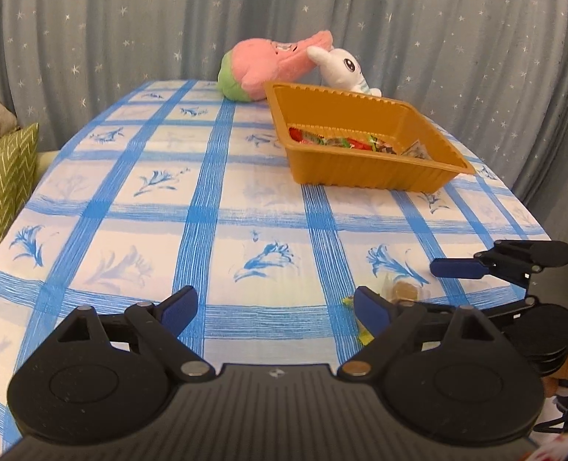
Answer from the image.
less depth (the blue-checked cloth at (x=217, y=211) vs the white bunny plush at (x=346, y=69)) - the blue-checked cloth
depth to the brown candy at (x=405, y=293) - 206 millimeters
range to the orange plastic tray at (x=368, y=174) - 299 millimeters
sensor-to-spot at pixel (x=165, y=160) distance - 307 millimeters
